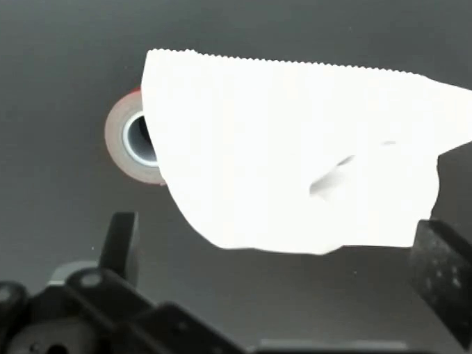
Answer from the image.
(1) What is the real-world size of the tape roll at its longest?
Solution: Approx. 4.6 cm.
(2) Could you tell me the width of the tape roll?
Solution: Approx. 2.4 cm.
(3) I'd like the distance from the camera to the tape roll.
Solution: Approx. 27.8 cm.
